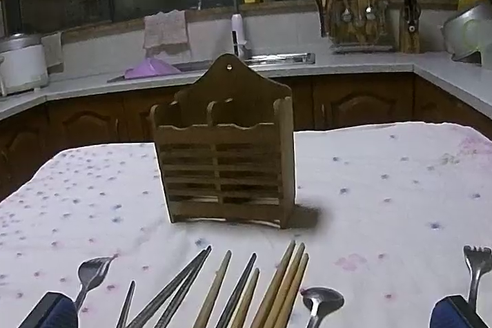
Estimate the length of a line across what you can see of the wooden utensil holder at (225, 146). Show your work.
Actual size: about 18.9 cm
Edges: (220, 56), (224, 219)
Size in the image = sqrt((224 - 220)^2 + (219 - 56)^2) = 163 px
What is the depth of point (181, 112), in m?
0.51
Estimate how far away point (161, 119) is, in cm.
47.4
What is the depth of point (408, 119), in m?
1.42
